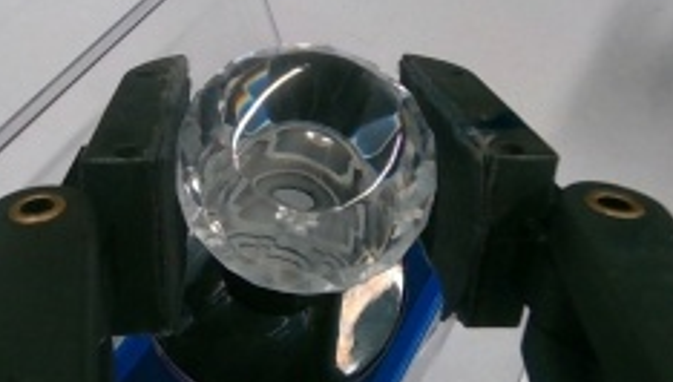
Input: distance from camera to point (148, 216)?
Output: about 8 cm
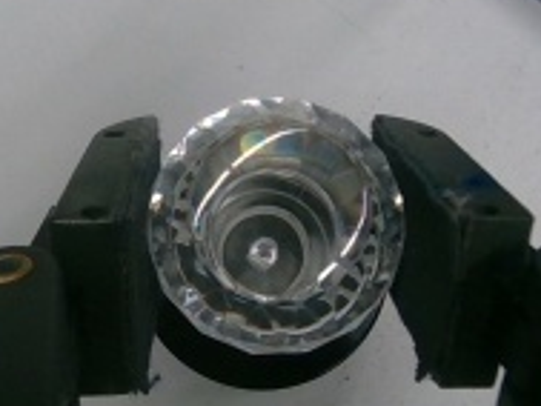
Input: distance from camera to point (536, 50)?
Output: about 17 cm
